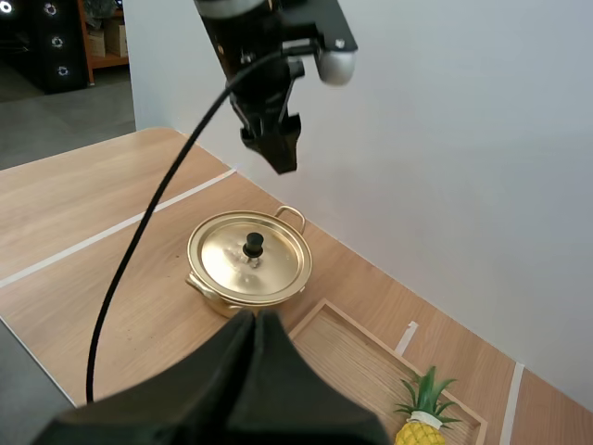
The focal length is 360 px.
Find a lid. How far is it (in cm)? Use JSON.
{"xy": [247, 255], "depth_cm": 48.4}
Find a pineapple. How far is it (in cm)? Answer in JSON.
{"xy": [421, 430], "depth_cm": 38.2}
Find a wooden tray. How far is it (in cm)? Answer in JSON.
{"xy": [346, 356], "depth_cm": 48.4}
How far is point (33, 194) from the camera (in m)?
0.567
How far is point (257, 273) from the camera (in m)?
0.470
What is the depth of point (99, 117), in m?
2.026
